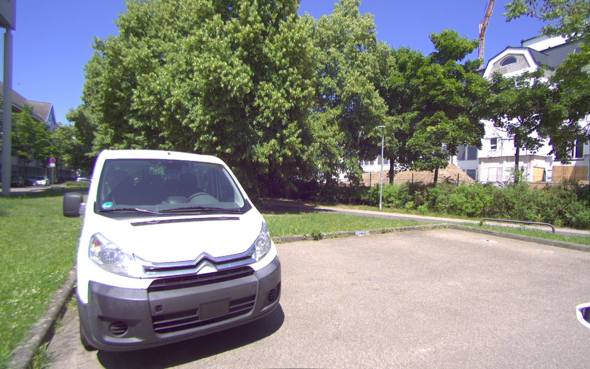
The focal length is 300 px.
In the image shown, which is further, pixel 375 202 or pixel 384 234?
pixel 375 202

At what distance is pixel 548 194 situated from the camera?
1297cm

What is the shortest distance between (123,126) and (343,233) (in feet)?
49.1

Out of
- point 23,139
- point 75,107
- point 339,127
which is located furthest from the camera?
point 23,139

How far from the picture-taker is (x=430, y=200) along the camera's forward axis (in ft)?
56.3

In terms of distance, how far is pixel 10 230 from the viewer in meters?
6.74

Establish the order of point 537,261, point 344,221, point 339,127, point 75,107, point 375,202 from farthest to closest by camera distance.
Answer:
point 75,107
point 339,127
point 375,202
point 344,221
point 537,261

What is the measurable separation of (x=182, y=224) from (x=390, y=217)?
38.8 feet

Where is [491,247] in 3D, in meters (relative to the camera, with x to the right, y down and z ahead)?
(4.90, 1.48, 7.64)

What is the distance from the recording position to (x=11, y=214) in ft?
30.4

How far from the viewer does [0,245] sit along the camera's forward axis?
560 cm

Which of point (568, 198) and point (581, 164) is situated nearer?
point (568, 198)

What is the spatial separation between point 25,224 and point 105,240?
6983 mm

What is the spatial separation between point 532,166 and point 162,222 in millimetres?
49732

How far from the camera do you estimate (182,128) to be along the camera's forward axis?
45.9 feet

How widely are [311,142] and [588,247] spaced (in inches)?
394

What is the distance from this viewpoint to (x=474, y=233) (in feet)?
31.8

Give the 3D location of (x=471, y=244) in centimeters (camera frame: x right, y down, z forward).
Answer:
(456, 145, 792)

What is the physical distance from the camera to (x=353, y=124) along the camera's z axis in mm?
22751

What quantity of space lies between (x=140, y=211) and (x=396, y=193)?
53.9 ft

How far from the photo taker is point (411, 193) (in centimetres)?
1743

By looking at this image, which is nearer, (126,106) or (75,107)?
(126,106)

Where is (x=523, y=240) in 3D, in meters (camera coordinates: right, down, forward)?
(6.39, 1.46, 8.55)
